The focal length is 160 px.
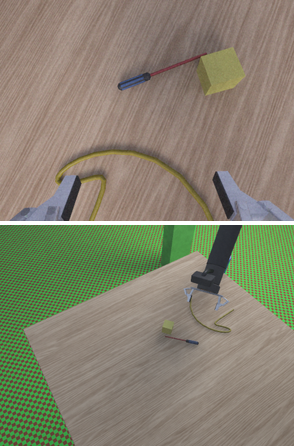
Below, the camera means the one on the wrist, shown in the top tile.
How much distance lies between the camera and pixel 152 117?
21.7 centimetres

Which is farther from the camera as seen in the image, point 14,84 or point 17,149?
point 14,84

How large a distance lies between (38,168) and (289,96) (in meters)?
0.345

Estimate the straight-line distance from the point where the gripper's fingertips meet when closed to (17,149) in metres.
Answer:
0.228

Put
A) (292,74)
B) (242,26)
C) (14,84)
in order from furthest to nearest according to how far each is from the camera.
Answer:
(14,84), (242,26), (292,74)

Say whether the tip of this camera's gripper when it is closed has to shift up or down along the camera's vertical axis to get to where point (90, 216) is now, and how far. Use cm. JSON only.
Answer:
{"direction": "down", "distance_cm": 8.3}

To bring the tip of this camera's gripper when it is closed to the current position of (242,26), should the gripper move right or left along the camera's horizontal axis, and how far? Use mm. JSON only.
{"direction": "right", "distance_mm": 134}

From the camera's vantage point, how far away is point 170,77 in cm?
22.6

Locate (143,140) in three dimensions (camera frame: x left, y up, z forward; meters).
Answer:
(0.005, -0.040, 0.212)

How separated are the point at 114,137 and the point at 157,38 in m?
0.160

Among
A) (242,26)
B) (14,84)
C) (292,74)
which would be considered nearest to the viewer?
(292,74)

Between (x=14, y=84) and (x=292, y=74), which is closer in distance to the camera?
(x=292, y=74)

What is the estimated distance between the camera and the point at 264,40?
0.216 m

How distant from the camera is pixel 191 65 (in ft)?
0.738

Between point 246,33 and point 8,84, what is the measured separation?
38.0 cm

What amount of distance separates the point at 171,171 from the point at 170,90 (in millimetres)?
105

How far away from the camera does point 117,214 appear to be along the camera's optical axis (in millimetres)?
197

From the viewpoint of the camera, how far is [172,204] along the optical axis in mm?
190

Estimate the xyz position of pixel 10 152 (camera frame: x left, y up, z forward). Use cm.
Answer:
(20.5, -6.3, 24.0)

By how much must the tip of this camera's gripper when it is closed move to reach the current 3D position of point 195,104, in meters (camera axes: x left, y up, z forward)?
(-0.064, 0.058, 0.093)

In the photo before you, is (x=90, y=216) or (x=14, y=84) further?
(x=14, y=84)

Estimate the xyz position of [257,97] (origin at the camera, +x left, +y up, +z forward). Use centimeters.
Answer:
(-13.9, 1.6, 20.1)

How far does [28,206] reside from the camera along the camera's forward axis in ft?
0.714

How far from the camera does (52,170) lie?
0.223 meters

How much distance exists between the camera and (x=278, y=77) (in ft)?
0.665

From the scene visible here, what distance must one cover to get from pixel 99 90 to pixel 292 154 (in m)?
0.257

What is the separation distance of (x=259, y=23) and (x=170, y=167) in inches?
9.11
